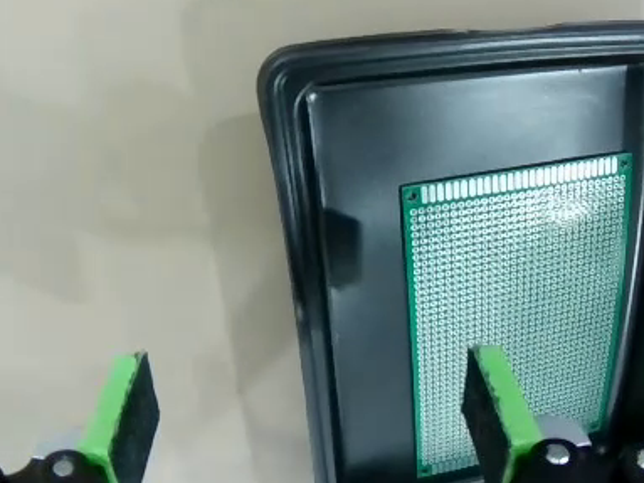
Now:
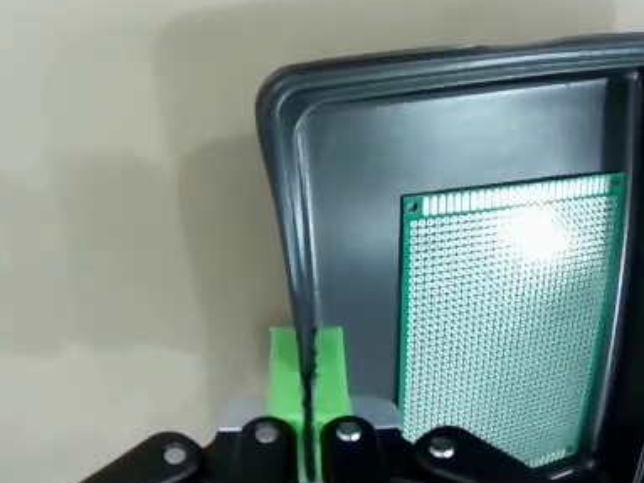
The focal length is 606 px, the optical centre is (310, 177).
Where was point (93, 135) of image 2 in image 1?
[90, 45]
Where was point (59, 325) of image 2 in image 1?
[53, 219]
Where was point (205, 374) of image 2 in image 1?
[184, 281]
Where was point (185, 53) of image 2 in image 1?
out of view
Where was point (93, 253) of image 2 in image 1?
[85, 153]
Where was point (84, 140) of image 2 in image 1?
[82, 49]
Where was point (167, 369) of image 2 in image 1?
[148, 272]
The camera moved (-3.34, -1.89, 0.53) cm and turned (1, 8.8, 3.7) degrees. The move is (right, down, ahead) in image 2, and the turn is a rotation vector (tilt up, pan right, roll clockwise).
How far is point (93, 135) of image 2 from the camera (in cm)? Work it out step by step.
Same point in image 1: (90, 45)
Lens distortion: too large to triangulate
Depth by eye ≈ 14.2 cm
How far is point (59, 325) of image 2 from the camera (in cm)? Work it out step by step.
Same point in image 1: (53, 219)
Lens distortion: too large to triangulate
Depth by eye ≈ 15.2 cm
